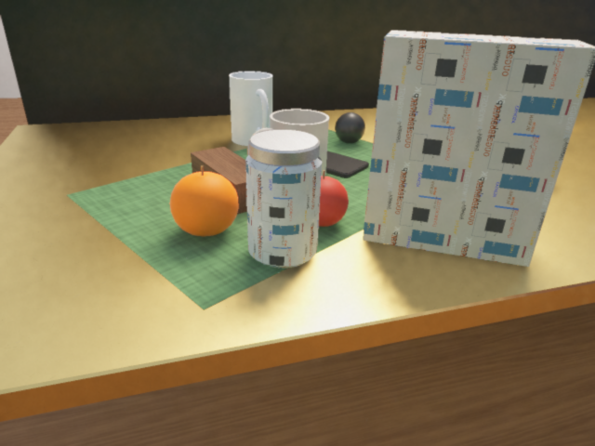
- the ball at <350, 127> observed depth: 77.6cm
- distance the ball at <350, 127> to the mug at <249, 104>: 17.4cm
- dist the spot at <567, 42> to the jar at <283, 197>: 28.7cm
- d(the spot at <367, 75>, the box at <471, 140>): 76.7cm
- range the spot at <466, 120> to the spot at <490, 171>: 5.6cm
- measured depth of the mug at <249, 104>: 75.1cm
